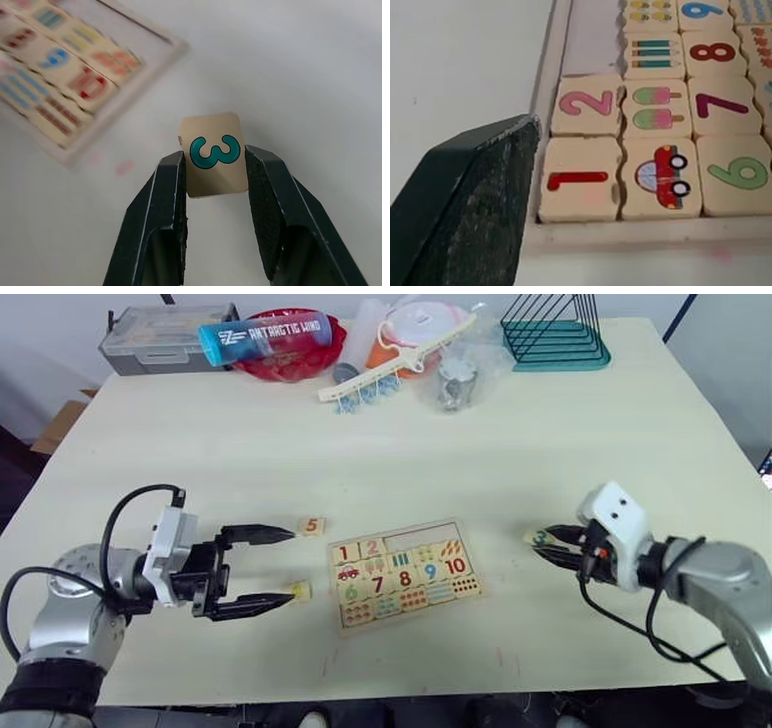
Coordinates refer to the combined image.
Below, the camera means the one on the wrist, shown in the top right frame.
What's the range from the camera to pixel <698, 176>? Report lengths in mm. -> About 188 mm from the camera.
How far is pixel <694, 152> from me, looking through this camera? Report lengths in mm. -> Roughly 197 mm.
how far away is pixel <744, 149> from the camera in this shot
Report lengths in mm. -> 195 mm from the camera.
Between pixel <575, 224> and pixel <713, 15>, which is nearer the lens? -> I'd say pixel <575, 224>.
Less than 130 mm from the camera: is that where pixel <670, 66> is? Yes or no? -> No.
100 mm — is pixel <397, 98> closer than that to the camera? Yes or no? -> No.
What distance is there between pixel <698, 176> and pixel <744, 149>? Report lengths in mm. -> 23 mm or so.
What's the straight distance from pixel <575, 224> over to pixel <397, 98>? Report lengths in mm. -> It comes to 105 mm.
